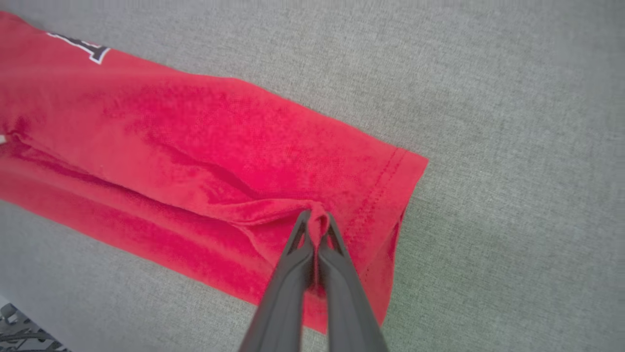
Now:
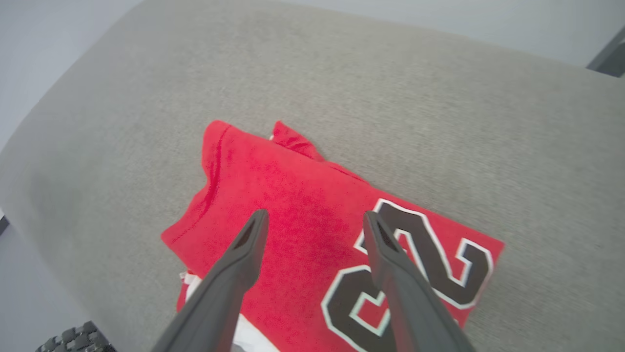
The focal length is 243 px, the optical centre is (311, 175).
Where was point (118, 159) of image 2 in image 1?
out of view
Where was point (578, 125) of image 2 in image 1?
out of view
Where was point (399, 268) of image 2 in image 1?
on the gripper
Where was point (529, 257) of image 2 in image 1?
[408, 127]
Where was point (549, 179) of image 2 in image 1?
[440, 33]
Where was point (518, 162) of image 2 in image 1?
[405, 17]
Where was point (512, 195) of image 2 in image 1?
[394, 58]
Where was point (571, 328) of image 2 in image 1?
[452, 200]
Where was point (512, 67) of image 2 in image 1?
out of view
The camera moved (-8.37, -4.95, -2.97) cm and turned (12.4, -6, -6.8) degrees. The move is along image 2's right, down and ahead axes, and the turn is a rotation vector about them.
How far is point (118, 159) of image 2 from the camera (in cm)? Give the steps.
Match in image 1: out of view, so can't triangulate
Estimated depth ≈ 29.3 cm
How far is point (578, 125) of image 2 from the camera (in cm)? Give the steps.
Match in image 1: out of view, so can't triangulate
Estimated depth ≈ 20.7 cm
